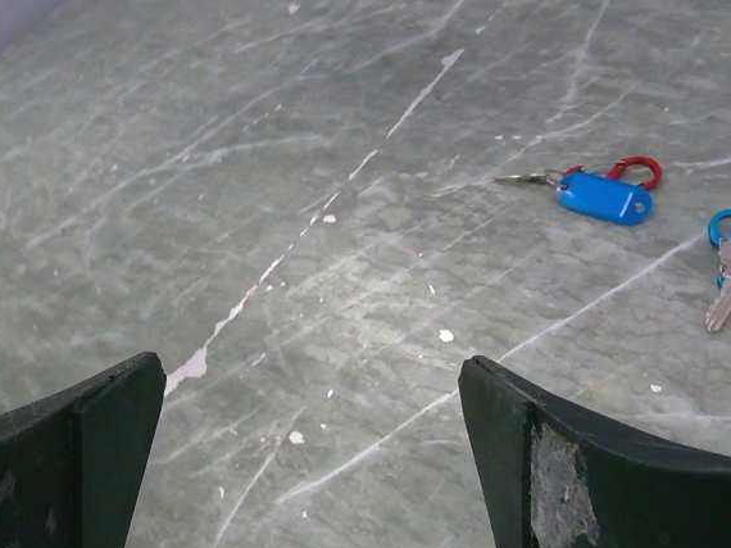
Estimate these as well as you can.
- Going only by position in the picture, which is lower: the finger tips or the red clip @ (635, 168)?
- The finger tips.
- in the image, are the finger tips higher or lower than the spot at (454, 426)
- Higher.
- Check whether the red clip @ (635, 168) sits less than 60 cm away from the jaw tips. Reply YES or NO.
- YES.
